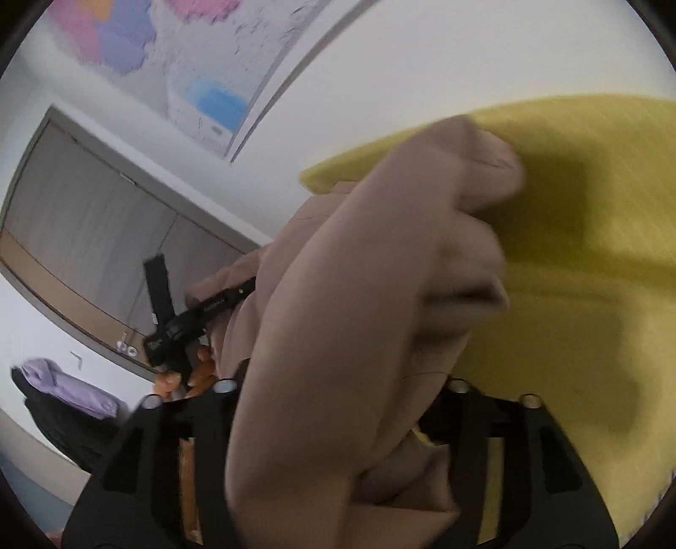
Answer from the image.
When the spot at pixel [512, 120] and the spot at pixel [193, 358] are compared by distance to the camera, the closer is the spot at pixel [512, 120].
In this photo, of the spot at pixel [215, 96] and the spot at pixel [186, 171], the more distant one is the spot at pixel [186, 171].
The photo places the spot at pixel [133, 286] at a depth of 942 mm.
In the real scene, the spot at pixel [215, 96] and the spot at pixel [133, 286] are separated by 1102 mm, point to point.
